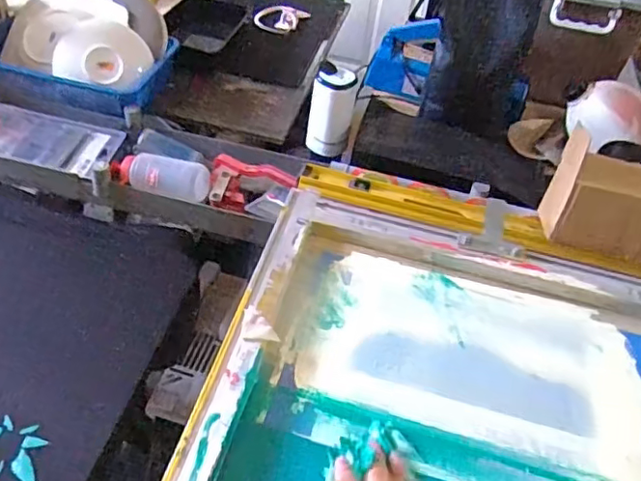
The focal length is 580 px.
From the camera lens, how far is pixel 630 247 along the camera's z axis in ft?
2.537

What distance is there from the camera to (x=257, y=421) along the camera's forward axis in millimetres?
587

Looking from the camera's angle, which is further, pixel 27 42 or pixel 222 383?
pixel 27 42

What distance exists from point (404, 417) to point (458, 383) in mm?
72

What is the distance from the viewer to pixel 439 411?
0.614 m

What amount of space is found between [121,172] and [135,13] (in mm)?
365

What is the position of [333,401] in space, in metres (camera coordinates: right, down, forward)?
(0.013, 0.169, 0.613)

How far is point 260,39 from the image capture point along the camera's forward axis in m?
1.247

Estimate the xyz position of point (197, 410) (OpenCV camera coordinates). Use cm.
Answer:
(-12.1, 16.6, 57.0)

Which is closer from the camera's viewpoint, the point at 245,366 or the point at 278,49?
the point at 245,366

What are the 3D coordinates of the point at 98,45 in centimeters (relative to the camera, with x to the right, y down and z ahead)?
(-36.9, -32.4, 96.1)

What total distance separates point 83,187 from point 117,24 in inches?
12.87

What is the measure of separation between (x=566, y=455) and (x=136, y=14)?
980 millimetres

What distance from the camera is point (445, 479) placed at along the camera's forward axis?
1.865ft

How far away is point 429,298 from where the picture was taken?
70.3 cm

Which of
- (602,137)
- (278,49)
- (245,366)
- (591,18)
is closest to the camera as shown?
(245,366)

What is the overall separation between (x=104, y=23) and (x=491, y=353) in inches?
32.51

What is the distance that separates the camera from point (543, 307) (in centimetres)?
71.3

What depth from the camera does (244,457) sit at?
560 millimetres

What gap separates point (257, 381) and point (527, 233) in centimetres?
42.4

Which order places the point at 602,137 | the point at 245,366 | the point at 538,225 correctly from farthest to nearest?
the point at 602,137, the point at 538,225, the point at 245,366

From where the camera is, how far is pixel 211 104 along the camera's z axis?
1.039m

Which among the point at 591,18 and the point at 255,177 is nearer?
the point at 255,177
